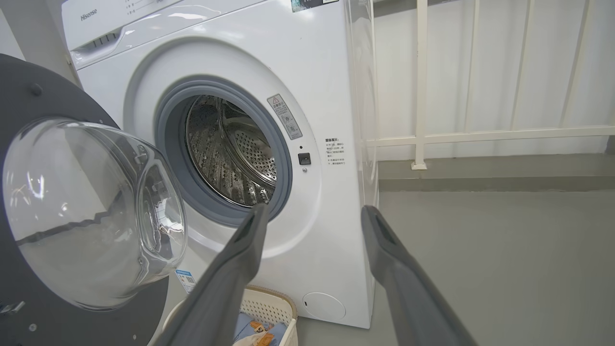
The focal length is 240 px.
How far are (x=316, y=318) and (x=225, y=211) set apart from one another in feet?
1.15

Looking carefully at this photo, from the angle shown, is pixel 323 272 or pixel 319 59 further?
pixel 323 272

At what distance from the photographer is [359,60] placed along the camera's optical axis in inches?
15.27

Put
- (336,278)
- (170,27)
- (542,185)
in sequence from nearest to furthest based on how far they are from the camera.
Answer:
(170,27)
(336,278)
(542,185)

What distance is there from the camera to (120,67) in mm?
453

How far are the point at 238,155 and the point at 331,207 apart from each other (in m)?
0.54

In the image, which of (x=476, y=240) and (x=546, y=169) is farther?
(x=546, y=169)

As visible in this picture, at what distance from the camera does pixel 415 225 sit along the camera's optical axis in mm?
914

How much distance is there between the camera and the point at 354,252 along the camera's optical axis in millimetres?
459

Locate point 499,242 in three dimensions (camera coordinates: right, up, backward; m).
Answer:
(0.634, -0.231, -0.758)

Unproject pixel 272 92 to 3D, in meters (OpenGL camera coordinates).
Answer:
(-0.056, 0.131, -0.390)

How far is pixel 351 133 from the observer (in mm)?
364

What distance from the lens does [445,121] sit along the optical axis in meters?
1.06

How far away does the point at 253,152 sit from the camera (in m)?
0.84

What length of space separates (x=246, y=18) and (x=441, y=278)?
0.78m

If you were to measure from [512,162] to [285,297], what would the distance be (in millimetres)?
1186

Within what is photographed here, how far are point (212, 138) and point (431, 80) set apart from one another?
36.57 inches

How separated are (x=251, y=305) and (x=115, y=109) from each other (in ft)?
1.84

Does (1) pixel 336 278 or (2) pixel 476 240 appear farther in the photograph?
(2) pixel 476 240

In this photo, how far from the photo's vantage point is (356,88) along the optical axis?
364 millimetres

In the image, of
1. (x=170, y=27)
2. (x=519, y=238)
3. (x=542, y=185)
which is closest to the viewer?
(x=170, y=27)

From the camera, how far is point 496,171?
1.04 meters

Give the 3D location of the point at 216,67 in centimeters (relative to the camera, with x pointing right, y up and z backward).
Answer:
(-15.4, 18.0, -40.3)
